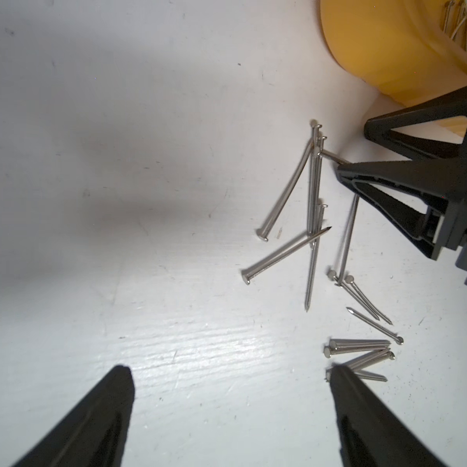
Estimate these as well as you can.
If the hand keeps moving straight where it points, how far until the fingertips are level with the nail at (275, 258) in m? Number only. 0.09
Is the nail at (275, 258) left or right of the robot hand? right
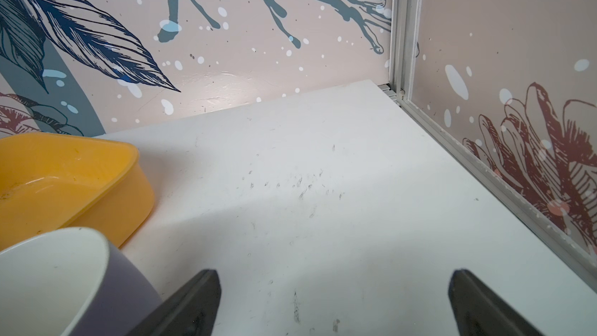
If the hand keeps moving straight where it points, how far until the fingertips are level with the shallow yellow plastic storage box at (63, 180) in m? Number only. 0.21
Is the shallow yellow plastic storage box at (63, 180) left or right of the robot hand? left
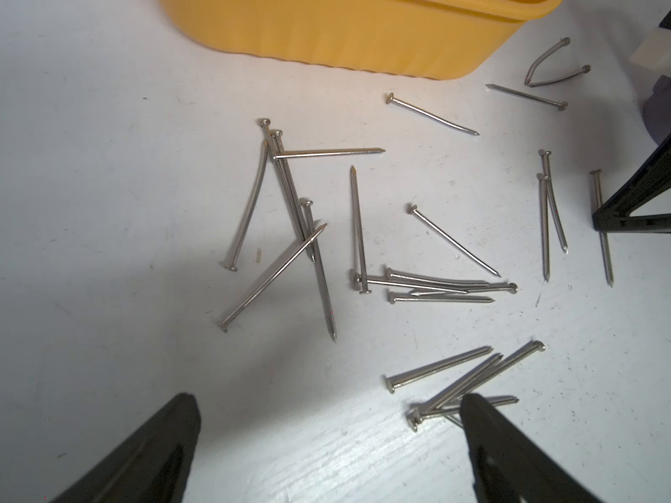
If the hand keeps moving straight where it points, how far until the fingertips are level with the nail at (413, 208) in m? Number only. 0.11
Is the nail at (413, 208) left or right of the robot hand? right
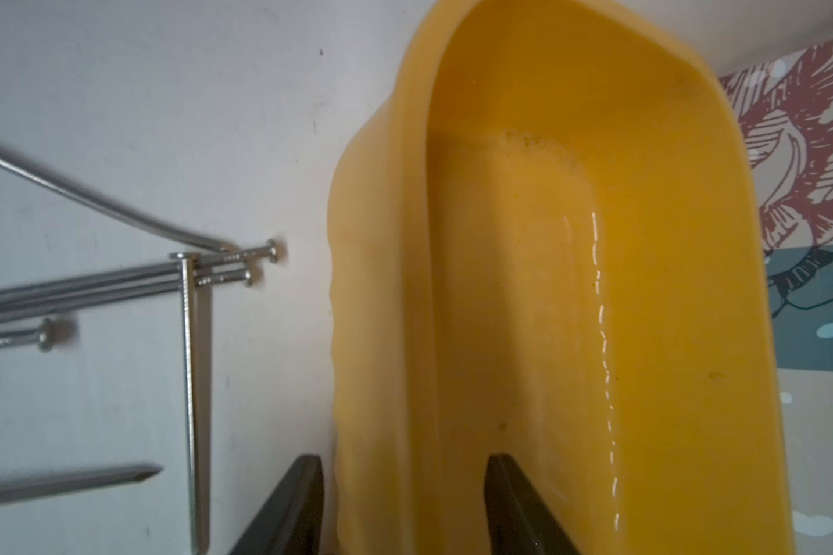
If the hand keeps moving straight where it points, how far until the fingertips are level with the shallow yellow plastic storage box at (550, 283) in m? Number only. 0.09
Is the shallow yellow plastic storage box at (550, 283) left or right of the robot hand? right
